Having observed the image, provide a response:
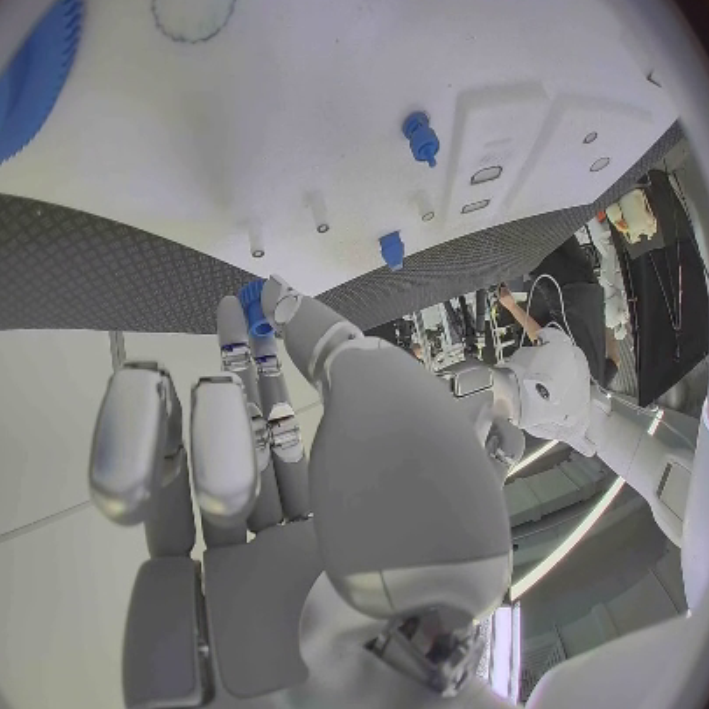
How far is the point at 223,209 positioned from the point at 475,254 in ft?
1.119

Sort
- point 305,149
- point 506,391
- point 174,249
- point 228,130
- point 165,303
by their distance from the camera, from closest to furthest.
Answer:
1. point 228,130
2. point 305,149
3. point 174,249
4. point 165,303
5. point 506,391

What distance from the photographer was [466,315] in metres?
0.794

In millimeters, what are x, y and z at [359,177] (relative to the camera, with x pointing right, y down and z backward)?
(5, -86, -130)

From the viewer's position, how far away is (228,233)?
134mm

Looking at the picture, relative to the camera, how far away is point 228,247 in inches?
5.78

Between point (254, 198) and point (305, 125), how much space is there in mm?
47

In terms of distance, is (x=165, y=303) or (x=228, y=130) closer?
(x=228, y=130)

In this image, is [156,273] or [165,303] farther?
[165,303]

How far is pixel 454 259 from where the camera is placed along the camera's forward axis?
0.334m

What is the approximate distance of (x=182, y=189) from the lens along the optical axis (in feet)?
0.286

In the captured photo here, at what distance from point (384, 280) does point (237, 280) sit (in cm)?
20.9

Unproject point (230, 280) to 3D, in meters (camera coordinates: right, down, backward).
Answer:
(-0.112, -0.056, -0.193)

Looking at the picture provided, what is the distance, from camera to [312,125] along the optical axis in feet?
0.288

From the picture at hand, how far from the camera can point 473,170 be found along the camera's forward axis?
13.5 centimetres

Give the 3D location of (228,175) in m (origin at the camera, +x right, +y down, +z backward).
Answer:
(-0.059, -0.073, -0.095)

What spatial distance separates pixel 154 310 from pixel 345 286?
227mm

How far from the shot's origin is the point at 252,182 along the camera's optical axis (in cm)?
10.6

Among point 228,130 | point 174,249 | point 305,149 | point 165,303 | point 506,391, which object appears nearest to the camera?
point 228,130

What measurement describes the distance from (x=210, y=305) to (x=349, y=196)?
6.75 inches

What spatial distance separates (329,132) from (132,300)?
18.7 cm

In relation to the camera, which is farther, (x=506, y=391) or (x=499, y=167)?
(x=506, y=391)

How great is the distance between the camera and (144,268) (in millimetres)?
121
